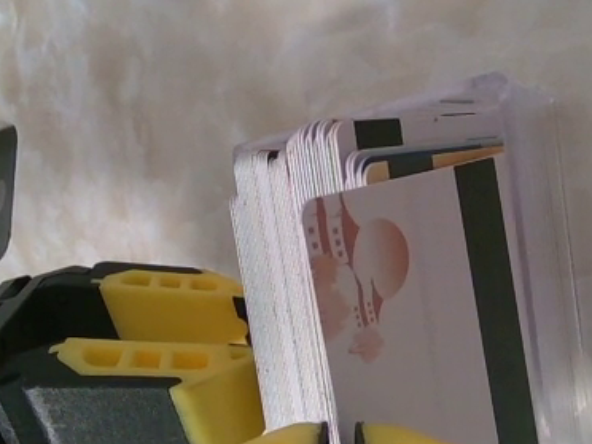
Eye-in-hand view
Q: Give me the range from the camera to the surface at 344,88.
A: 211 mm
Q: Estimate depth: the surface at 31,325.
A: 204 mm
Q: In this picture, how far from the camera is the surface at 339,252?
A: 99 mm
